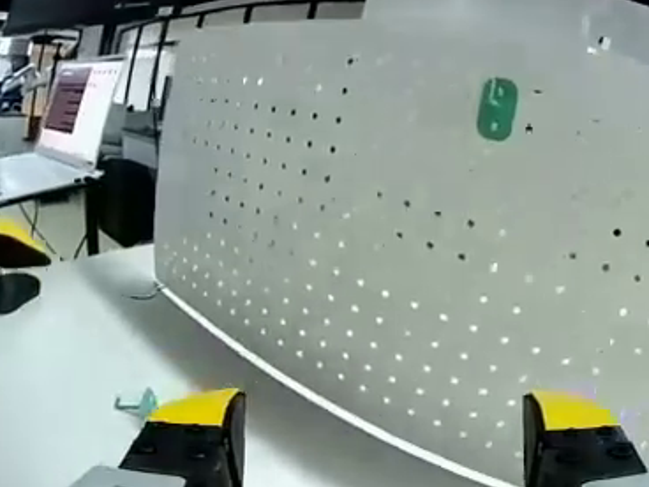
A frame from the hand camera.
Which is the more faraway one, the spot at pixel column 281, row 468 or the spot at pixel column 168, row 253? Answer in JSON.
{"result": "spot at pixel column 168, row 253"}

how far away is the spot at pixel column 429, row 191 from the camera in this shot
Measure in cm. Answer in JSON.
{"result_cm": 26.6}

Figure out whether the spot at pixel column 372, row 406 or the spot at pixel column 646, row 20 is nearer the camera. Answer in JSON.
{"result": "spot at pixel column 372, row 406"}

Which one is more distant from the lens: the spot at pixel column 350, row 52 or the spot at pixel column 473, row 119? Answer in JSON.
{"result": "spot at pixel column 350, row 52"}

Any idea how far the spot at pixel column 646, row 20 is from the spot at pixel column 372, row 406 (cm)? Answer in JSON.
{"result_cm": 302.2}

